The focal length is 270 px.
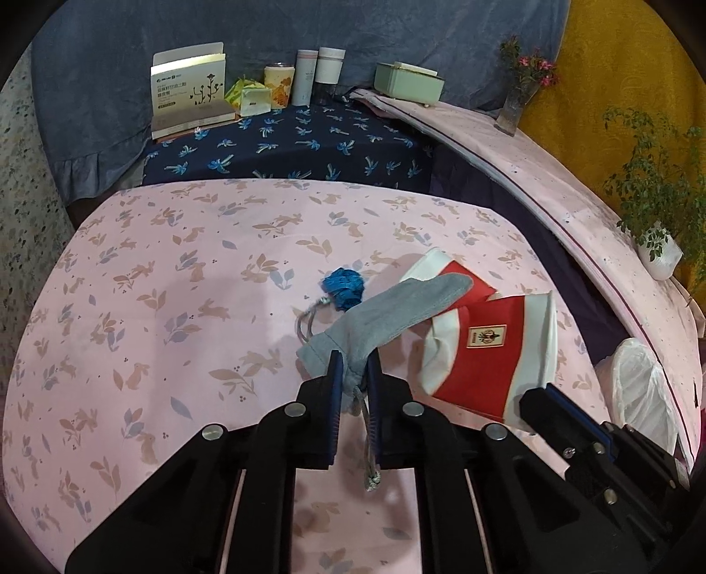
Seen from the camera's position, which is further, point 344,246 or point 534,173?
point 534,173

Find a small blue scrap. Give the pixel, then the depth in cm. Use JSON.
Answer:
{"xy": [344, 285], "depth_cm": 20.9}

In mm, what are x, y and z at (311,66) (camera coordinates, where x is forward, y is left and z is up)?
(598, 124, 645)

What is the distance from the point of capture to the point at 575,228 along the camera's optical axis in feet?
1.176

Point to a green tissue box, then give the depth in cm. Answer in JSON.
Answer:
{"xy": [408, 84], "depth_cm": 62.3}

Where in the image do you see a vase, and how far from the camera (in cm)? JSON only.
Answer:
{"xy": [516, 102], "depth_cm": 73.6}

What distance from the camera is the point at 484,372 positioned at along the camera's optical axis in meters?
0.131

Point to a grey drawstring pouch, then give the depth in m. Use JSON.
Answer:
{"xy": [388, 318], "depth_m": 0.122}

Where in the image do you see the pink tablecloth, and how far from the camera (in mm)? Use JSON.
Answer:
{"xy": [177, 309], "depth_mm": 187}

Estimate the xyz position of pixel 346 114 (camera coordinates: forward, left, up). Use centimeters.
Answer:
(68.5, 2.2, 50.6)

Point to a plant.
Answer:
[657,247]

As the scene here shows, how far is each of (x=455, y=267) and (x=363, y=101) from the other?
2.555ft

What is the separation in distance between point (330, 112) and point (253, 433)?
2.679 feet

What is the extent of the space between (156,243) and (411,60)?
0.959 m

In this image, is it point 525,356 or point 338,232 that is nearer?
point 525,356

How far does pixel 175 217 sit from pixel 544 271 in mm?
483

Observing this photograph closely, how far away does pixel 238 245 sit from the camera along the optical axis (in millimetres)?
239

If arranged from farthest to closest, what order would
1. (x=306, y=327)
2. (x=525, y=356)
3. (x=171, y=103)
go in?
(x=171, y=103) → (x=306, y=327) → (x=525, y=356)

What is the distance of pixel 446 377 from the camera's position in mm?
145

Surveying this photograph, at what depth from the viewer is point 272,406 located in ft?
0.517

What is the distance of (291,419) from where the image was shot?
7.3 centimetres

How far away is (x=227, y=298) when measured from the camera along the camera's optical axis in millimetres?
201

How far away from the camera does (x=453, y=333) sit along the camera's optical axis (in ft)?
0.503
